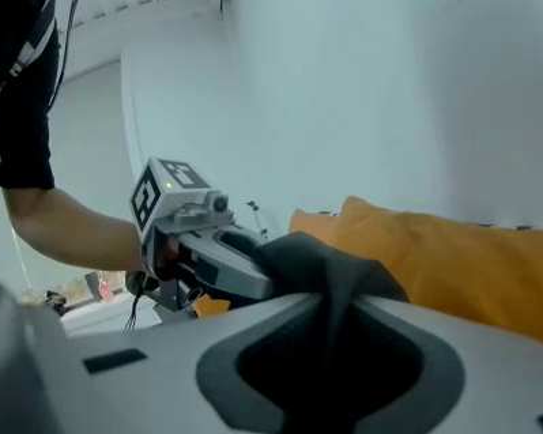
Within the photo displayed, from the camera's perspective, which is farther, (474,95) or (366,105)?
(366,105)

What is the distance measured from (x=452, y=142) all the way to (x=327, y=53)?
0.44 metres

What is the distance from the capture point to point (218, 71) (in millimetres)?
1445

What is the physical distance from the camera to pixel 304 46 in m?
0.55

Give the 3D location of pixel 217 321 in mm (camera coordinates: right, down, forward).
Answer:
(-23, 42, 82)

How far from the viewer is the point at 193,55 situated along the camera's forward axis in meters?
1.39

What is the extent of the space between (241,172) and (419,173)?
4.517ft

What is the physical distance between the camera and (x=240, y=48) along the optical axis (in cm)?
123.7

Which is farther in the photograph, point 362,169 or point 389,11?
point 362,169

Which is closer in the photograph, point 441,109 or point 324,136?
point 441,109

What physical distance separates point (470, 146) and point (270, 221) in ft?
4.31

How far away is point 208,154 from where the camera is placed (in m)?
1.52

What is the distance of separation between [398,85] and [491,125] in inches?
8.05

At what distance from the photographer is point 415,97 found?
0.27m

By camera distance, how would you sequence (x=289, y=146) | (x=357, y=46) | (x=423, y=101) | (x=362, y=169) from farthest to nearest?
(x=289, y=146) → (x=362, y=169) → (x=357, y=46) → (x=423, y=101)

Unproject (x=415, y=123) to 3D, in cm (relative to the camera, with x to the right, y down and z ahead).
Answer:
(26.5, -17.7, 29.4)

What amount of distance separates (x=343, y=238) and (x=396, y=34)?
39.8 cm

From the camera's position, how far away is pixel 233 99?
1.50m

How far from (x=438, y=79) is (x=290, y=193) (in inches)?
34.34

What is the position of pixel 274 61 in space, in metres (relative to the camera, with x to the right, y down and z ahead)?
(-0.025, -0.701, 0.796)

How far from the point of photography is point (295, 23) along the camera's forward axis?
1.761ft

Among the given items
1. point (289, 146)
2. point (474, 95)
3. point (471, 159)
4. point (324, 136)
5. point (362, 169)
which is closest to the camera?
point (474, 95)

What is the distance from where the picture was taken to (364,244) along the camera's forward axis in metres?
0.25
